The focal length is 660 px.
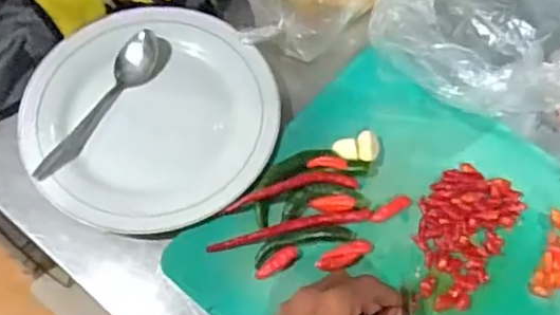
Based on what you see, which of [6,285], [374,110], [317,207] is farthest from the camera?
[6,285]

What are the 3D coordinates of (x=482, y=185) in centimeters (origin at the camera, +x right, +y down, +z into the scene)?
(17.0, 2.4, 55.7)

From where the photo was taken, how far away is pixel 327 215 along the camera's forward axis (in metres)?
0.549

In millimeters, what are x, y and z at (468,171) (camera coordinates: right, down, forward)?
(160, 12, 564)

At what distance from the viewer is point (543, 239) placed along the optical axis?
54.7 cm

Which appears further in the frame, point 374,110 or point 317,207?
point 374,110

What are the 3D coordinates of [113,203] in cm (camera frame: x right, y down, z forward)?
(-14.3, 4.0, 57.0)

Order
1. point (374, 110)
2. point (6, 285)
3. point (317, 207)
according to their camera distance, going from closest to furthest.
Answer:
point (317, 207)
point (374, 110)
point (6, 285)

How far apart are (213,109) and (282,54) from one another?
0.298ft

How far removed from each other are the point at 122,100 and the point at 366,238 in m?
0.251

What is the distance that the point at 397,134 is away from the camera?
0.598 metres

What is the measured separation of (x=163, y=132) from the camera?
1.963ft

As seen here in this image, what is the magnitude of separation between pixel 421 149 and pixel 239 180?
16.4cm

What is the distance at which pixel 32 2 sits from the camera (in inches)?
24.26

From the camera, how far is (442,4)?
0.671m

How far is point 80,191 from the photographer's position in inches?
22.34

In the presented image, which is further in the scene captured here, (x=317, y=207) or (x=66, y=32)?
(x=66, y=32)

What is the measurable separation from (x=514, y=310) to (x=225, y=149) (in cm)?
27.6

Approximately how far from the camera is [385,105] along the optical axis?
609 millimetres

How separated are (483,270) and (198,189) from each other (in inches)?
9.82

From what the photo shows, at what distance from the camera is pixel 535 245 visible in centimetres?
54.4

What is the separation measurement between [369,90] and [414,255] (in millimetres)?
162

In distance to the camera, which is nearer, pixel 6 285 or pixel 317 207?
pixel 317 207
